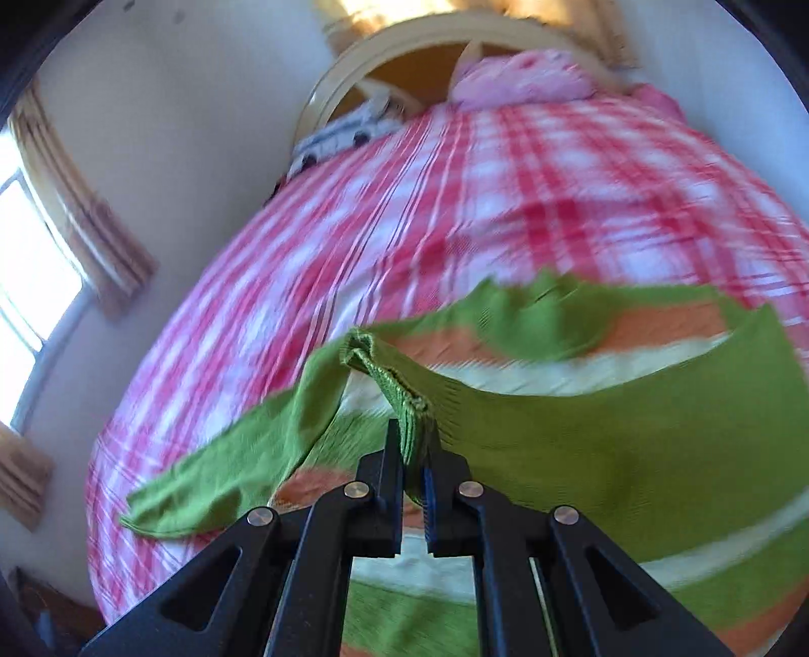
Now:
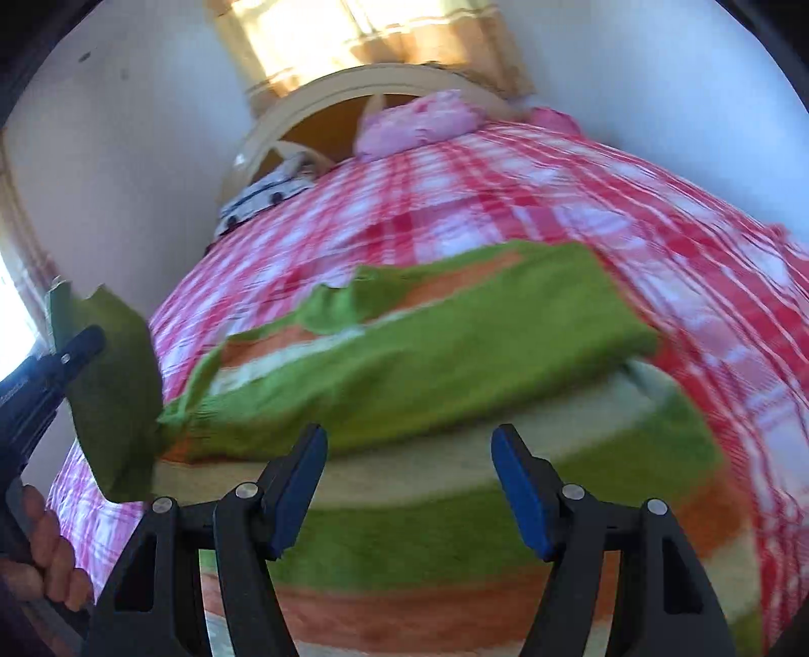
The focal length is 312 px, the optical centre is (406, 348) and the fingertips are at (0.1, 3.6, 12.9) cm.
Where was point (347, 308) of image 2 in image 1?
[546, 331]
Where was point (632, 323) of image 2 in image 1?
out of view
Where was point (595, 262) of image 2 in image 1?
[783, 341]
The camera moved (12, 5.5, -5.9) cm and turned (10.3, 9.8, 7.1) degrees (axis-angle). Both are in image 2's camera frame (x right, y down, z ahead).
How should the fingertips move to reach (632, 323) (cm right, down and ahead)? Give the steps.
In image 1: out of view, so can't triangulate
Depth by eye ≈ 15.4 cm
Right of the camera ≈ 13.8 cm
Down from the camera ≈ -1.5 cm
From the fingertips = (right, down, depth) − fingertips = (13.8, -1.5, 15.4) − (0.1, 3.6, 12.9) = (13.7, -5.1, 2.5) cm
Between the fingers? no
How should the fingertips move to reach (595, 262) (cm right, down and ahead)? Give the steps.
In image 1: (783, 341)
Lens distortion: too large to triangulate
Depth by eye ≈ 21.4 cm
Right of the camera ≈ 15.4 cm
Down from the camera ≈ -7.0 cm
From the fingertips = (right, down, depth) − fingertips = (15.4, -7.0, 21.4) − (0.1, 3.6, 12.9) = (15.3, -10.6, 8.5) cm
Between the fingers? no
